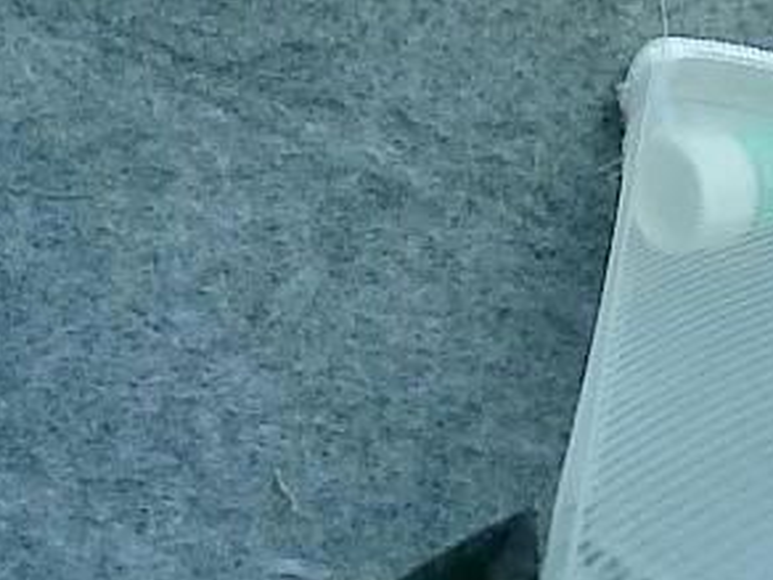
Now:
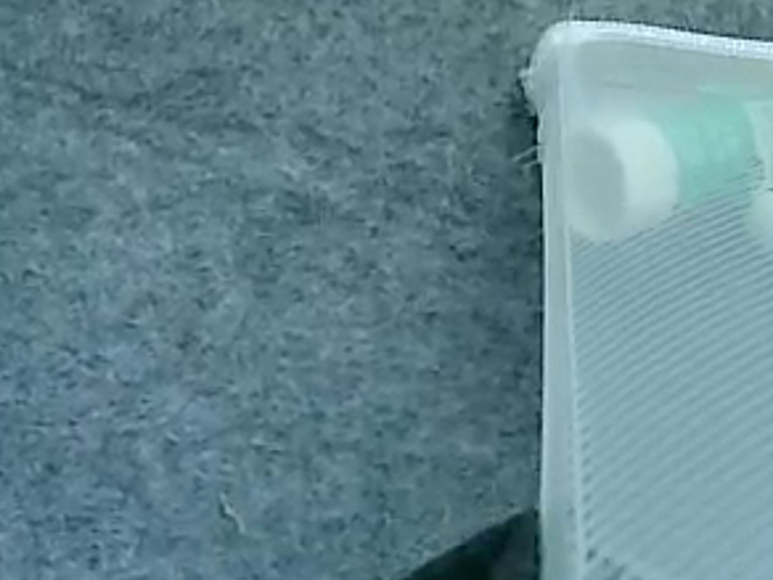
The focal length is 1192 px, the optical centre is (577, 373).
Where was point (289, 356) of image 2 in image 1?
[358, 338]
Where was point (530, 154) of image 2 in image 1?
[616, 161]
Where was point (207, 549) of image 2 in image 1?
[257, 524]
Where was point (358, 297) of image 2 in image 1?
[433, 286]
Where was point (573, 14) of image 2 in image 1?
[672, 27]
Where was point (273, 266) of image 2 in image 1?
[350, 246]
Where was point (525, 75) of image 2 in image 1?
[620, 87]
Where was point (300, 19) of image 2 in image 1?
[400, 3]
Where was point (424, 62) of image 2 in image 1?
[521, 58]
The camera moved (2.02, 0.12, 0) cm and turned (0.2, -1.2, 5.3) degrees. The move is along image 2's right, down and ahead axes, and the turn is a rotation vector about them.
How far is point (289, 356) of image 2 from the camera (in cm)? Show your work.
Same point in image 1: (358, 338)
Lens distortion: small
With the camera's turn undone = (358, 338) rotated by (-0.2, 1.2, -5.3) degrees = (382, 361)
Parallax in x = 382 - 289 = 93 px
Pixels from centre = 382 - 577 = -195 px
Depth = (focal length * move right - pixels from centre * move ahead) / parallax = (1192 * 2.02 - (-195) * 0) / 93 = (2407.84 - 0) / 93 = 2407.84 / 93 = 25.9 cm
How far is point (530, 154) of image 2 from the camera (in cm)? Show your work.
Same point in image 1: (616, 161)
Lens distortion: small
With the camera's turn undone = (616, 161) rotated by (-0.2, 1.2, -5.3) degrees = (621, 161)
Parallax in x = 621 - 530 = 91 px
Pixels from centre = 621 - 577 = 44 px
Depth = (focal length * move right - pixels from centre * move ahead) / parallax = (1192 * 2.02 - 44 * 0) / 91 = (2407.84 - 0) / 91 = 2407.84 / 91 = 26.5 cm
